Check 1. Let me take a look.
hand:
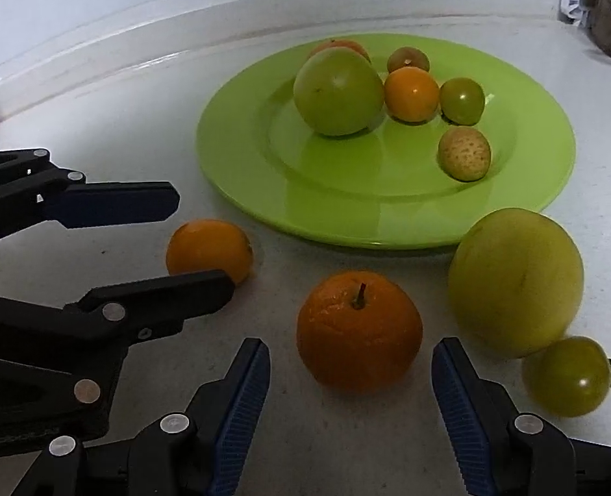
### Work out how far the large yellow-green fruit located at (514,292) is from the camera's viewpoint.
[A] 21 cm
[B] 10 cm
B

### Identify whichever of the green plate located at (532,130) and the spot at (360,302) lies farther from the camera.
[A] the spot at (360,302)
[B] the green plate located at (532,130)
B

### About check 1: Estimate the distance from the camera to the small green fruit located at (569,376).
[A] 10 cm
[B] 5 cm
A

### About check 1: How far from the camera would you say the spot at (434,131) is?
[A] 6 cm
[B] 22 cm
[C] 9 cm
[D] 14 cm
B

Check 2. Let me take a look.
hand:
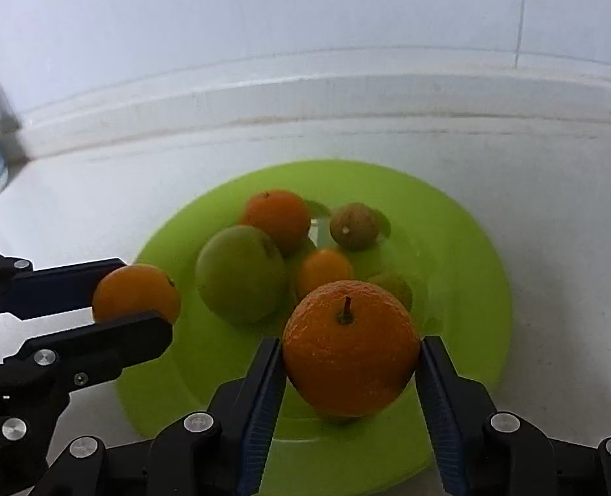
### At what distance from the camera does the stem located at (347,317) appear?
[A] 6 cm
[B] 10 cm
B

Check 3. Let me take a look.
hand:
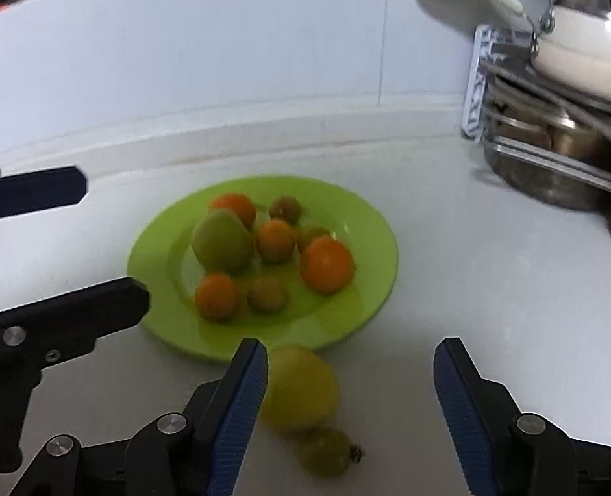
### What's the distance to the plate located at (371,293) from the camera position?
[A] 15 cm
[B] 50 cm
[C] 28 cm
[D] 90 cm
C

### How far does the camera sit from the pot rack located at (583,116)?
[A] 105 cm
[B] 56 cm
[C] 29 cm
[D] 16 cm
C

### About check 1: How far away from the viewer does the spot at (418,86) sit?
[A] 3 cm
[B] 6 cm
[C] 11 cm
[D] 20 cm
D

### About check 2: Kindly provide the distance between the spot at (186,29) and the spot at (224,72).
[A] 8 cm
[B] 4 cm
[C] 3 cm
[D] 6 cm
D

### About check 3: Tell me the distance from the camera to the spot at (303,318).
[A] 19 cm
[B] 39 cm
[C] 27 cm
C

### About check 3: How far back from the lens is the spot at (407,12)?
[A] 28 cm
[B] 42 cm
B

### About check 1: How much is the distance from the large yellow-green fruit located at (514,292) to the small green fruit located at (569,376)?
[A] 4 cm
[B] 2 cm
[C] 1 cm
A

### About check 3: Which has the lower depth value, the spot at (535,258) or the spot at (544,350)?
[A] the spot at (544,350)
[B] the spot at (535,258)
A

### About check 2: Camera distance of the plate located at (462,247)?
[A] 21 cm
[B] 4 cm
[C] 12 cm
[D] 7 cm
A

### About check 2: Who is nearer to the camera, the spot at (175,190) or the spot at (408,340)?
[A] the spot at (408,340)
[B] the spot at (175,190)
A

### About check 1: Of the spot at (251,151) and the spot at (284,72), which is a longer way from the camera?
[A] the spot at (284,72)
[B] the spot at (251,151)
A

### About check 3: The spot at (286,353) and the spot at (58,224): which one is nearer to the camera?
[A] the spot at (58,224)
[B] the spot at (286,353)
B

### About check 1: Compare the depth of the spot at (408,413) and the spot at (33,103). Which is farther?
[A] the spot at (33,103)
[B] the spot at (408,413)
A

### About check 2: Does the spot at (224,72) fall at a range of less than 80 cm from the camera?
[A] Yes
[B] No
A

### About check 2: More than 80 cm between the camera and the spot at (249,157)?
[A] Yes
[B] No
B

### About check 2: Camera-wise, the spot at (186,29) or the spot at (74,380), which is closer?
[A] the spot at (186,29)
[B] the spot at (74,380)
B

